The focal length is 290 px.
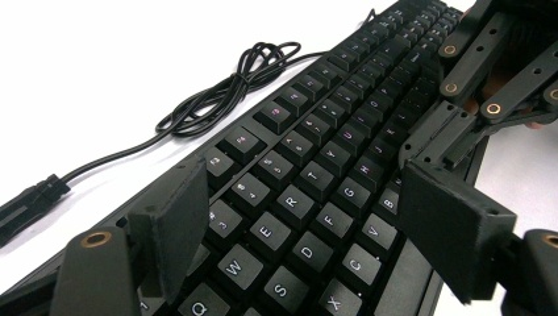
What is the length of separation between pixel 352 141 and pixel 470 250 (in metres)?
0.101

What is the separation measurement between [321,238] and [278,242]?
20 mm

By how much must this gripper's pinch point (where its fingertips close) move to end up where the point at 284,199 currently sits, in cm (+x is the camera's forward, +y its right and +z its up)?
(1.8, -0.7, -1.1)

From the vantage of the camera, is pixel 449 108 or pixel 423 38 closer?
pixel 449 108

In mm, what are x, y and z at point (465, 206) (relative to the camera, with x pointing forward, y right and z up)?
(66, 43, -11)

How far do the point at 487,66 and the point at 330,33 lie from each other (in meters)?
0.157

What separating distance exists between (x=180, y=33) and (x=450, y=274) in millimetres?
244

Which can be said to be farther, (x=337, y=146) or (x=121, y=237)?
(x=337, y=146)

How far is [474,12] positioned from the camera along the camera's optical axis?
0.153 meters

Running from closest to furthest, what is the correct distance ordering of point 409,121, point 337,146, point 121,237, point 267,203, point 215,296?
point 121,237
point 215,296
point 267,203
point 337,146
point 409,121

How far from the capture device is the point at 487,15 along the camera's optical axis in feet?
0.498

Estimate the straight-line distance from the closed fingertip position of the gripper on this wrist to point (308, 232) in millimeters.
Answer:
27

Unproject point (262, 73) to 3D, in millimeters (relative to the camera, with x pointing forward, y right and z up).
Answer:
(204, -12, 61)

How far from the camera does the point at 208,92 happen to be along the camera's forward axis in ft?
0.594

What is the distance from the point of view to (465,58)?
0.480 feet

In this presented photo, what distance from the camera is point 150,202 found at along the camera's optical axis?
68 millimetres

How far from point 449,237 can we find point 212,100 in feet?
0.511

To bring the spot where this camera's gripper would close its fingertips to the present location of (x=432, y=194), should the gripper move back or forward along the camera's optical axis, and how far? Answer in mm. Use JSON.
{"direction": "back", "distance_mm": 38}

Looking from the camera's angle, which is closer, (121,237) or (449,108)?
(121,237)

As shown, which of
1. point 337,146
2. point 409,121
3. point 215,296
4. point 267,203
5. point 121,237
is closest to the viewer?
point 121,237

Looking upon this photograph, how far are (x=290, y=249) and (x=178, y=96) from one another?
127mm

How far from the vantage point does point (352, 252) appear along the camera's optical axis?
0.403 feet

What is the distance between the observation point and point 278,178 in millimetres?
137

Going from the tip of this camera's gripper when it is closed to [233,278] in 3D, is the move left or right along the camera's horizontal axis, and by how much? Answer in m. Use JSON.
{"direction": "left", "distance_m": 0.027}

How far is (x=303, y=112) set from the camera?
0.173m

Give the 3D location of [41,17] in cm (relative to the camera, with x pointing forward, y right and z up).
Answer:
(21.7, -18.1, 10.7)

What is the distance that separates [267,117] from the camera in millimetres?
160
